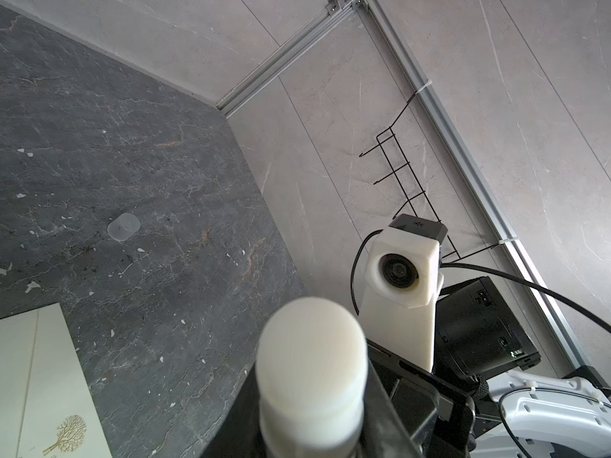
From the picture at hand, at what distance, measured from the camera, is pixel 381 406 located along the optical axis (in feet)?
0.219

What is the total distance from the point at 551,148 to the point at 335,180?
18.72 inches

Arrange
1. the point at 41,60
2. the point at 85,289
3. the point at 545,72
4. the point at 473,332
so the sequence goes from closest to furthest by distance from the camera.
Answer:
the point at 473,332
the point at 85,289
the point at 41,60
the point at 545,72

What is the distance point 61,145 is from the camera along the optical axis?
322mm

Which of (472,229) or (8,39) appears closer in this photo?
(8,39)

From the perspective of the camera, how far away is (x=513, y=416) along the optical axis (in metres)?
0.272

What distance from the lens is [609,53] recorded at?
1.575 ft

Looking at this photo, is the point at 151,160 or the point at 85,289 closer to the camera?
the point at 85,289

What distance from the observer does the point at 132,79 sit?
0.479 m

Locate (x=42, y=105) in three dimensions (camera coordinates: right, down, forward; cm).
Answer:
(-32.2, -14.2, 32.1)

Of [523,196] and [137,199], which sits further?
[523,196]

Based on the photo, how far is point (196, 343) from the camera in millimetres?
364

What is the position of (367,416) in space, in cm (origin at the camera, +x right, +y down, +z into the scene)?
(1.5, 4.2, 6.5)

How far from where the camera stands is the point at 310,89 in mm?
701

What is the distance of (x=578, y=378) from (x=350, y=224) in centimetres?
47.4

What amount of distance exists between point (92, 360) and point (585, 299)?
0.838 m

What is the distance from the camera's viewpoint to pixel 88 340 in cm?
26.8

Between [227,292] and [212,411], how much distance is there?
0.159 m

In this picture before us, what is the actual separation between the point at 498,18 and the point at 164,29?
703 mm

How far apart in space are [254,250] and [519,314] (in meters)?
0.608

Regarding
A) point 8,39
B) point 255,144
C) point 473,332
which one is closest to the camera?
point 473,332

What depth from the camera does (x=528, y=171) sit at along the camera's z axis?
0.547 m

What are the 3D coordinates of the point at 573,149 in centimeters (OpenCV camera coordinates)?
(55.7, -15.5, 51.5)
